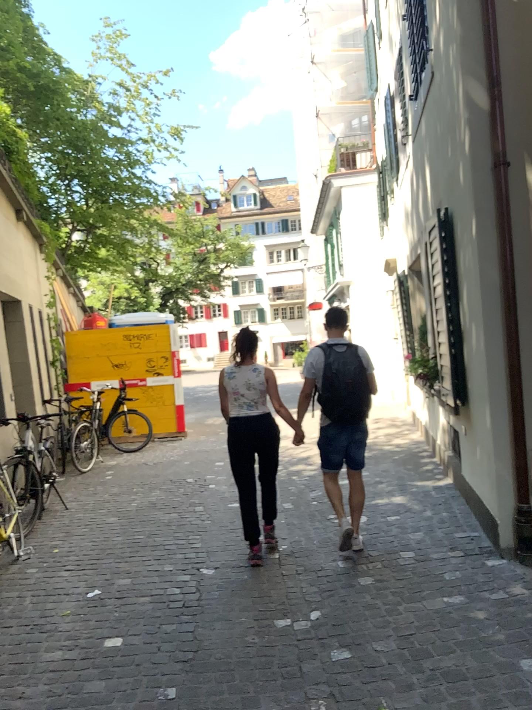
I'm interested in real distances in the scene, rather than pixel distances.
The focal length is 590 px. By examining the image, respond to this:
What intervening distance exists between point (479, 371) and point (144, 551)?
110 inches

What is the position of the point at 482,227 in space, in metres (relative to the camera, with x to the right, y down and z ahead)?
(1.35, -0.79, 3.74)

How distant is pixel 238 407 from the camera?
14.2 ft

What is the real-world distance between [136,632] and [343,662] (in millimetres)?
1155

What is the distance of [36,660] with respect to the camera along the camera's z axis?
117 inches

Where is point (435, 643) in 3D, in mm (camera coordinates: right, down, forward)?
(810, 1400, 2869)

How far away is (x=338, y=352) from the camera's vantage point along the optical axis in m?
4.11

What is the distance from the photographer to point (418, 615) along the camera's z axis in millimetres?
3168

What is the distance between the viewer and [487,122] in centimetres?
366

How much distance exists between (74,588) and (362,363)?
2.43m

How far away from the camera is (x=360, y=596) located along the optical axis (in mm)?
3500

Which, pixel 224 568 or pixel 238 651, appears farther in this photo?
pixel 224 568

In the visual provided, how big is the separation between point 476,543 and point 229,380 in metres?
2.07

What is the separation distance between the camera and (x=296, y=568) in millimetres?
4055

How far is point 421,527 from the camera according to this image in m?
4.56

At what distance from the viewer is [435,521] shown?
4.65 m

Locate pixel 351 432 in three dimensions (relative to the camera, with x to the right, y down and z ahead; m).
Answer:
(0.60, 0.56, 4.19)

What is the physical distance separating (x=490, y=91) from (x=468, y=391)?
2024 millimetres

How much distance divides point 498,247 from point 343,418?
4.92ft
